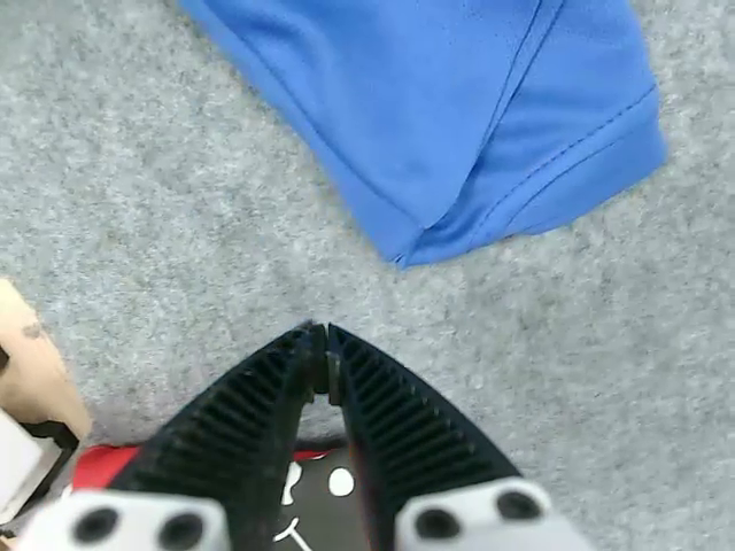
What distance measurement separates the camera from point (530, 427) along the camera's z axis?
0.828 ft

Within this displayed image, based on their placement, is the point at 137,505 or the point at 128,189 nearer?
the point at 137,505

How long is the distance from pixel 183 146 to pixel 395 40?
0.276 feet

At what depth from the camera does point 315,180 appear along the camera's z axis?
19.6 cm

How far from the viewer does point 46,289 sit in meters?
0.218

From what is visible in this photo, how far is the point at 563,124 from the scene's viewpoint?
7.11 inches

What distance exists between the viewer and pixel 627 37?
170 millimetres

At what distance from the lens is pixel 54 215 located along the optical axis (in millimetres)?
203

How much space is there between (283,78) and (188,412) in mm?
124

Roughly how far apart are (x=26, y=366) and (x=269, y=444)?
7.76 inches

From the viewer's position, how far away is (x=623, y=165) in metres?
0.186

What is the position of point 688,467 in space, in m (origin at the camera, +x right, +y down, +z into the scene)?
(0.168, 0.102, 0.267)

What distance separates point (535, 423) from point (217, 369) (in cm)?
15.2

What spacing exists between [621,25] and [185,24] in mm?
142

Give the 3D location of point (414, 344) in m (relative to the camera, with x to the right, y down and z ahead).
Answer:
(0.024, 0.034, 0.231)

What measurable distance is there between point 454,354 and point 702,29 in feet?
0.491

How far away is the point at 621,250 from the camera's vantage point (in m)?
0.205

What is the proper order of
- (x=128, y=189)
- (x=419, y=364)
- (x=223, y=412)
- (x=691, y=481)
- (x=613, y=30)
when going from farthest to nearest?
(x=691, y=481), (x=419, y=364), (x=128, y=189), (x=613, y=30), (x=223, y=412)

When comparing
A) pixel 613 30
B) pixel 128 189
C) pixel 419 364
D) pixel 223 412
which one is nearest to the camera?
pixel 223 412

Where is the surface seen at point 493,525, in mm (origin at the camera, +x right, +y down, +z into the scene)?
(18, 36, 73)

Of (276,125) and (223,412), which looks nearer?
(223,412)

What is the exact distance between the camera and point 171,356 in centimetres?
23.2
